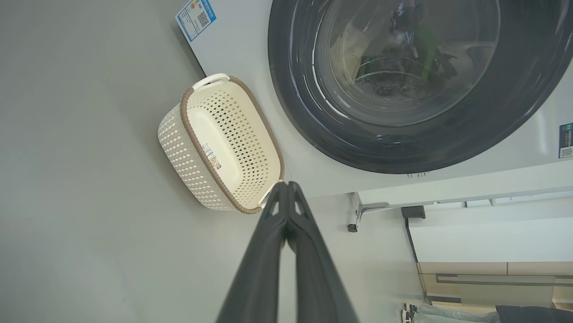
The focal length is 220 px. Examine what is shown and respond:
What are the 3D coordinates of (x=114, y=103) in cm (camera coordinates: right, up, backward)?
(-33.6, 10.3, -41.4)

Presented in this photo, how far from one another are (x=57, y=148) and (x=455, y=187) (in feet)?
4.910

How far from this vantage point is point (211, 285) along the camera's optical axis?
19.33 inches

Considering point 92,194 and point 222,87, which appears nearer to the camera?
point 92,194

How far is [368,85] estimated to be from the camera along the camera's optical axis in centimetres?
47.0

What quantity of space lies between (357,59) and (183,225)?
0.514m

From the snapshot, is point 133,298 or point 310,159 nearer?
point 133,298

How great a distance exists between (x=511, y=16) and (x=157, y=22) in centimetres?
71.4

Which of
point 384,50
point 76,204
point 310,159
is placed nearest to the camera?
point 76,204

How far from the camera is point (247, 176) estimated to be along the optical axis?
623 millimetres

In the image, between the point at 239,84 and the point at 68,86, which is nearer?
the point at 68,86

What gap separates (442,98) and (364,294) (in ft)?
4.354

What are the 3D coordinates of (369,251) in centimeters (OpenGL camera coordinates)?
(59.6, -68.7, -156.0)

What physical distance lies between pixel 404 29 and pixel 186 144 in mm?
460

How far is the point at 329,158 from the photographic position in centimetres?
55.3

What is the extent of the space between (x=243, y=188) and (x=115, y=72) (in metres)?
0.381

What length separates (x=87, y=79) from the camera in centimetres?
38.4

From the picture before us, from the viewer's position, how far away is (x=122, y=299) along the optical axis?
0.350 meters

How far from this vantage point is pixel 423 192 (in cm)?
120.9

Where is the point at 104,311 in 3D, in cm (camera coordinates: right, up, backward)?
(-28.8, -24.5, -32.5)

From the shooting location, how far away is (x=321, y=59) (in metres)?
0.465

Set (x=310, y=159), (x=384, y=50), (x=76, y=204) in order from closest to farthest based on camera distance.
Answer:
1. (x=76, y=204)
2. (x=384, y=50)
3. (x=310, y=159)

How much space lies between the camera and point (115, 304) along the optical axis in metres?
0.340
